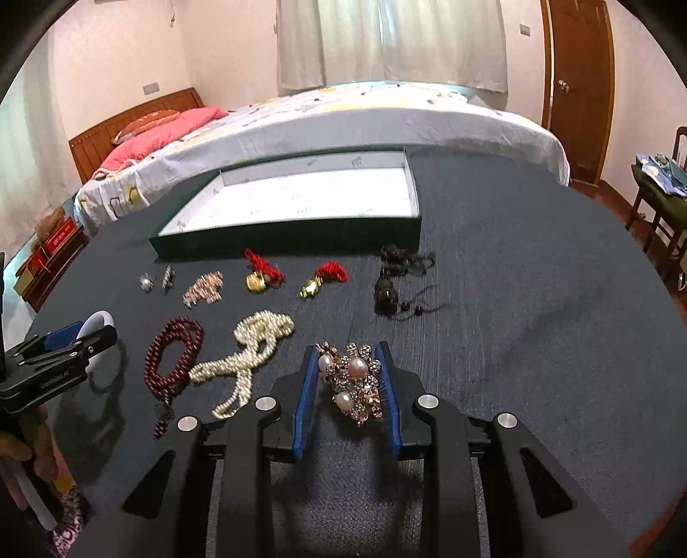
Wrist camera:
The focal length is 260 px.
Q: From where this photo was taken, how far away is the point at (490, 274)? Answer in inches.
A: ~8.0 inches.
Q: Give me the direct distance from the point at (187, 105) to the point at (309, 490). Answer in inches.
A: ~100.5 inches.
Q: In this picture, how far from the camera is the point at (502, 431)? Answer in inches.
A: ~2.3 inches.
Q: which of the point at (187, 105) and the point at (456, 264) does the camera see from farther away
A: The point at (187, 105).
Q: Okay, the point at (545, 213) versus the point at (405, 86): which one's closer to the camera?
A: The point at (545, 213).
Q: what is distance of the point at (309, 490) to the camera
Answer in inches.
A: ~4.3 inches.
